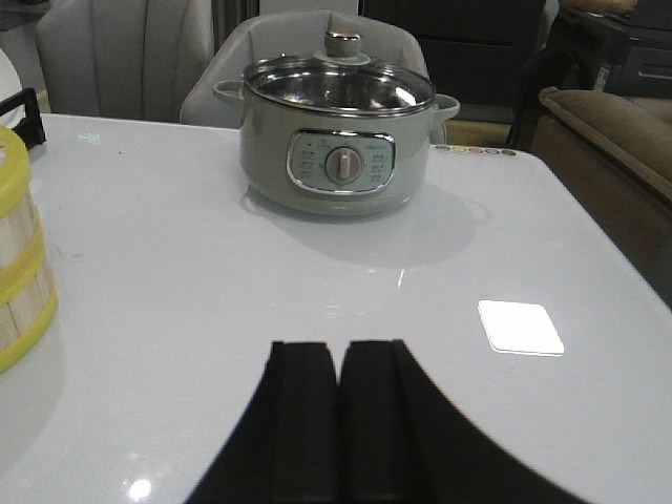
sensor-to-spot at [343, 436] distance (inches) = 4
farther from lens, the spot at [102, 410] or the spot at [503, 353] = spot at [503, 353]
the spot at [20, 284] depth (from camera) (inches) = 16
more distant: the spot at [630, 385] or the spot at [258, 51] = spot at [258, 51]
distance camera to the spot at [278, 401] (inches) = 4
